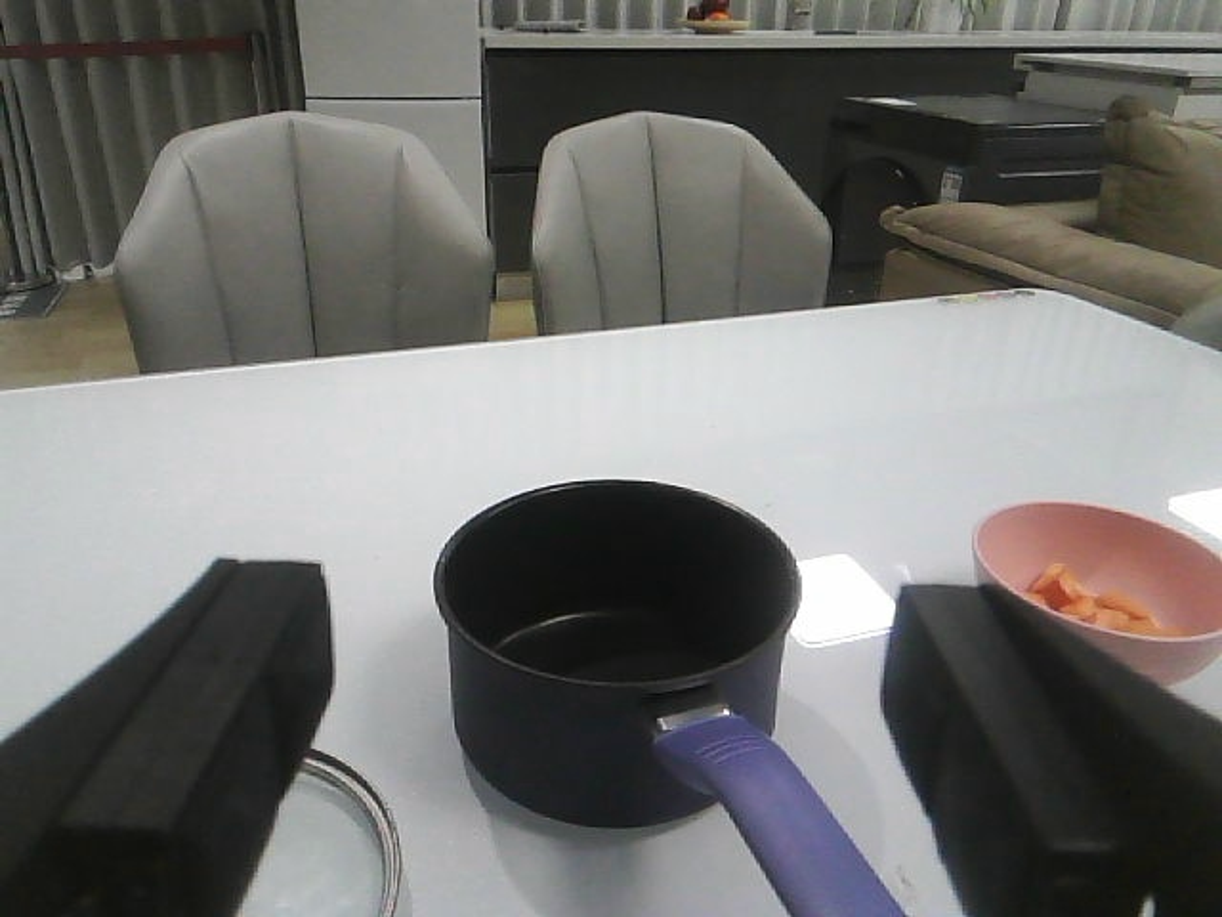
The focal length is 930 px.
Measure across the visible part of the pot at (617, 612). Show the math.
Actual size ≈ 13.8 cm
Edge pixels: (480, 773), (778, 683)
Apparent size = √((778 − 480)² + (773 − 683)²) = 311 px
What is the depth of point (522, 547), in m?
0.50
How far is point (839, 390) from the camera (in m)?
0.87
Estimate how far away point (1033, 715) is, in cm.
8.2
